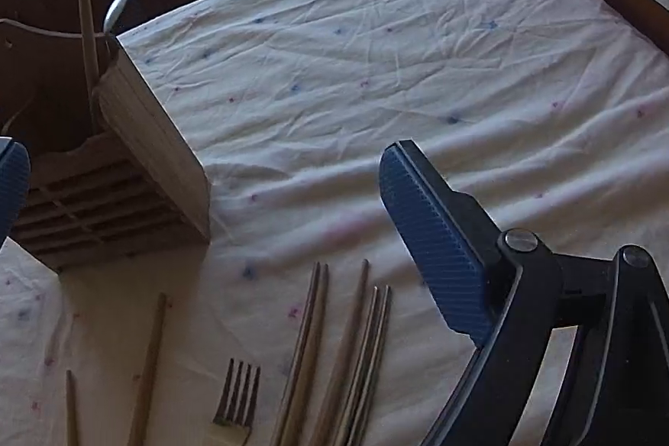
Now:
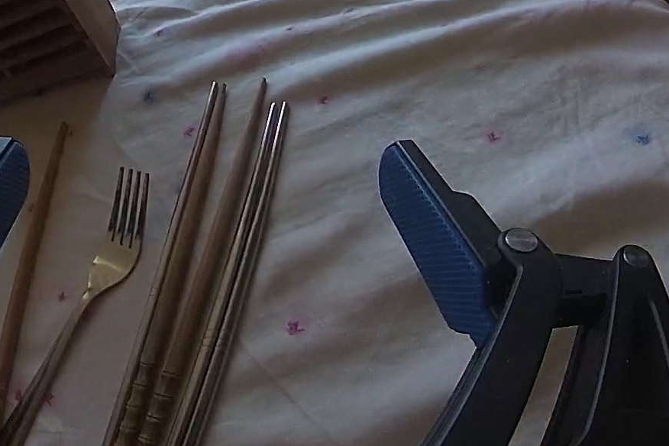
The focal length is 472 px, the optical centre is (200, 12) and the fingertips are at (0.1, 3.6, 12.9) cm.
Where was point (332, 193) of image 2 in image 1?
[432, 377]
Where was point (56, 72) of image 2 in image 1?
[148, 241]
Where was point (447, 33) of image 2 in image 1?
[544, 207]
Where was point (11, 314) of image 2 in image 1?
out of view
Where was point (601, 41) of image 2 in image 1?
out of view
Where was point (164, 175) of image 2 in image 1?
[271, 356]
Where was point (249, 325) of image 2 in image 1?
out of view
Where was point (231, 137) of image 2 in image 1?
[336, 321]
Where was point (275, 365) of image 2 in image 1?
out of view
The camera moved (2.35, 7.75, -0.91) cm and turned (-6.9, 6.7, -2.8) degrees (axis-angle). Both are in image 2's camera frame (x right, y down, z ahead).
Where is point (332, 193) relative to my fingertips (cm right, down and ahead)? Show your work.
In image 1: (432, 377)
Lens distortion: too large to triangulate
Estimated depth ~ 19.3 cm
Right of the camera ~ 5.9 cm
Down from the camera ~ 8.1 cm
Offset = (right, down, depth) - fingertips = (5.9, 8.1, 19.3) - (0.1, 3.6, 12.9) = (5.8, 4.5, 6.4) cm
Between the fingers? no
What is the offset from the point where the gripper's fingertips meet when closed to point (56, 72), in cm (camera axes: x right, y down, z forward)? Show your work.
In image 1: (148, 241)
Lens distortion: too large to triangulate
Estimated depth ~ 32.1 cm
Right of the camera ~ -10.2 cm
Down from the camera ~ 4.3 cm
Offset = (right, down, depth) - fingertips = (-10.2, 4.3, 32.1) - (0.1, 3.6, 12.9) = (-10.3, 0.7, 19.2) cm
Between the fingers? no
